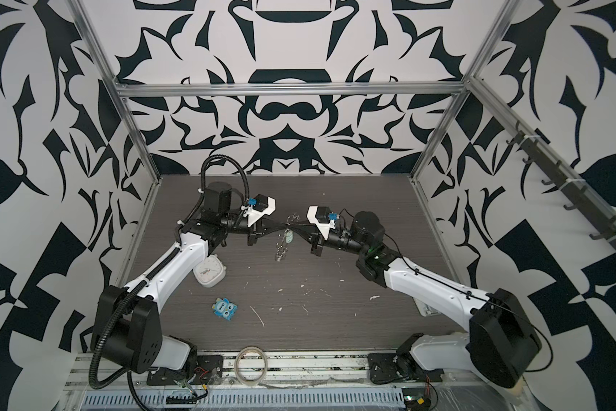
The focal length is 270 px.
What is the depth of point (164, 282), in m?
0.475
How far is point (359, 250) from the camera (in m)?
0.656
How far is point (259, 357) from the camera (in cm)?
78.3
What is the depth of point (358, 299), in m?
0.884
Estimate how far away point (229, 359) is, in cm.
78.2
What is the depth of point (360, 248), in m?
0.652
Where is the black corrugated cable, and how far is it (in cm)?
(123, 376), 45.7 cm
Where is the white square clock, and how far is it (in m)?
(211, 273), 0.905 m
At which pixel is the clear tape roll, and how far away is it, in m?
(237, 360), 0.749 m
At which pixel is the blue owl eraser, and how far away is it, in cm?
(223, 307), 85.0 cm
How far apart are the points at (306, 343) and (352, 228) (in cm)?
40.5
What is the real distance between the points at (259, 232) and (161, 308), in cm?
27.3
